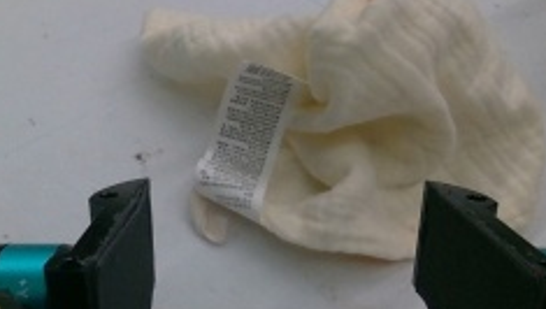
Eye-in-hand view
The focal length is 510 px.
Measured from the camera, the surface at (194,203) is 0.209 m away.
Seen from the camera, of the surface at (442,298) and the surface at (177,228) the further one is the surface at (177,228).
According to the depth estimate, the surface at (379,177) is 0.212 m from the camera.
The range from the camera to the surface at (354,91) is 0.183 m.
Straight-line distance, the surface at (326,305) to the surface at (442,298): 0.098 m.
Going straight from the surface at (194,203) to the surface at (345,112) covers 0.072 m.
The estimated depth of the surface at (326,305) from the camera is 0.186 m.
